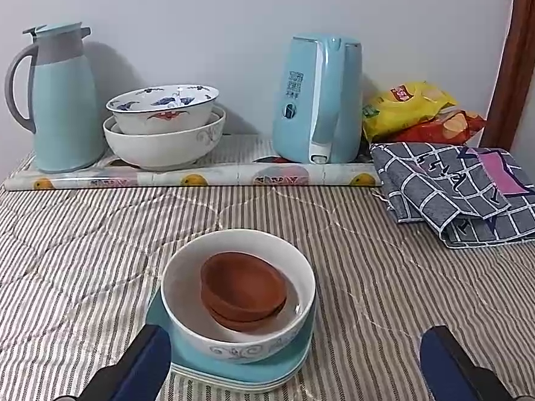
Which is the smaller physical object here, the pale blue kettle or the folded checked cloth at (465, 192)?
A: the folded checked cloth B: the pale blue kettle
B: the pale blue kettle
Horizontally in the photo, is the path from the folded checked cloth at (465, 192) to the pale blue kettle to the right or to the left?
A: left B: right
A: left
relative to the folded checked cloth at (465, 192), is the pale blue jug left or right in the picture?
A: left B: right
A: left
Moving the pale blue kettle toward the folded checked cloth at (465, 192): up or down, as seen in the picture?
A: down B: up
A: down
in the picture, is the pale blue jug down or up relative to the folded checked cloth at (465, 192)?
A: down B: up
B: up
